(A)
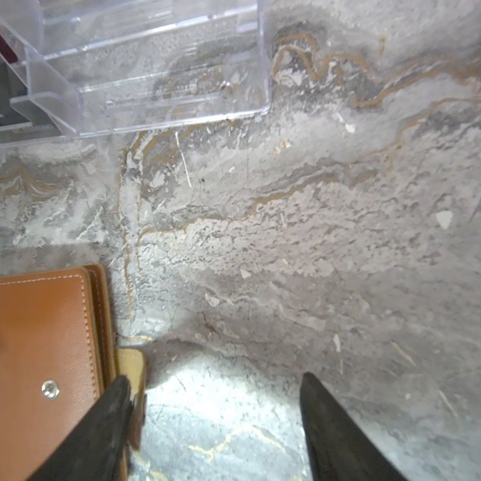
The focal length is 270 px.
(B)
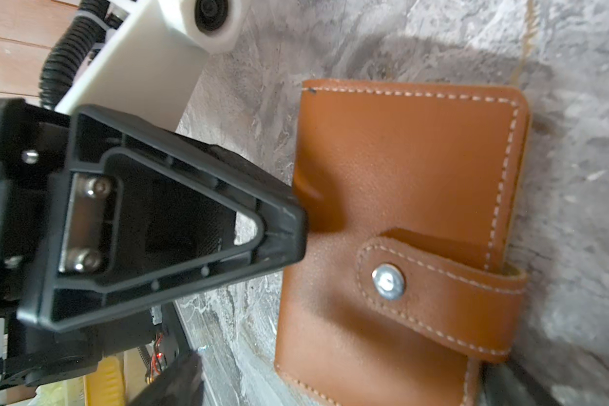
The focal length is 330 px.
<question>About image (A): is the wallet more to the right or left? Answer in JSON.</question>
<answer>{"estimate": "left"}</answer>
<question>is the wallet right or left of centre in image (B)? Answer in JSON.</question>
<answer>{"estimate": "right"}</answer>
